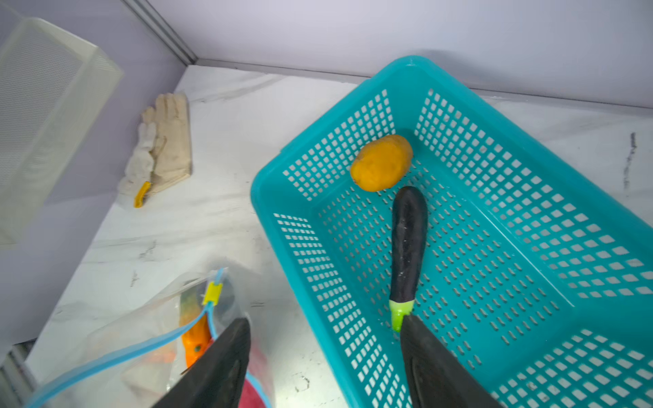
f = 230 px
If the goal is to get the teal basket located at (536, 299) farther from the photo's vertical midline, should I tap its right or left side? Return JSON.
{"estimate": "left"}

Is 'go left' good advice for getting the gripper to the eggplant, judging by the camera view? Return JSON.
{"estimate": "no"}

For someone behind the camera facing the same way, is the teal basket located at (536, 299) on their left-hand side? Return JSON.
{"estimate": "no"}

